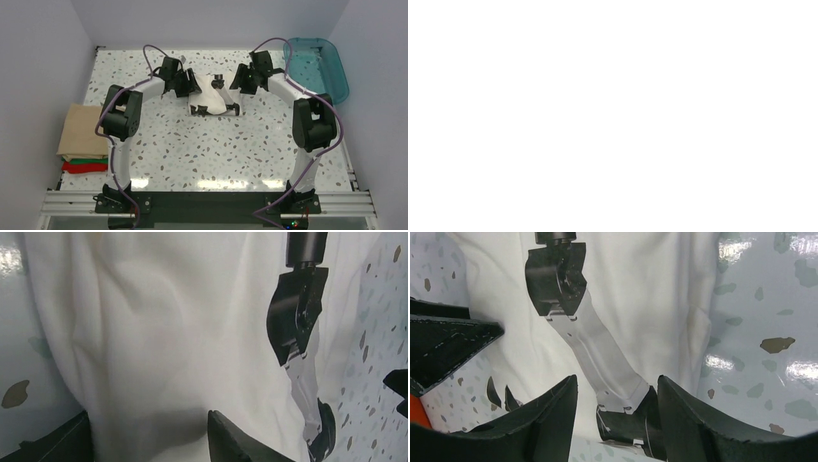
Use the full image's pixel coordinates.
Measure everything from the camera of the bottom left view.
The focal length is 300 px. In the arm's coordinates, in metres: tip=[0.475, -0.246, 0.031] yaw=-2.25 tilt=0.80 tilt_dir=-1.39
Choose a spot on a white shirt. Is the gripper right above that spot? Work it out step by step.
White shirt: pixel (163, 316)
Going straight down, the gripper lands at: (151, 414)
Error right in the image ≈ -0.001 m
Error up in the image ≈ 0.048 m
Image right, in the arm's axes = (cos(yaw), sin(yaw)) = (cos(-2.25), sin(-2.25)) = (-0.628, -0.778)
Image up, in the arm's axes = (-sin(yaw), cos(yaw)) = (0.778, -0.628)
Move = error right * image right + error up * image up = -0.001 * (-0.628, -0.778) + 0.048 * (0.778, -0.628) = (0.038, -0.029) m
Goal = tip + move = (0.475, -0.246) + (0.038, -0.029) = (0.513, -0.275) m
Length of the move = sqrt(0.038^2 + (-0.029)^2) = 0.048 m
Lined up (within 0.02 m)? 0.048 >= 0.02, so no
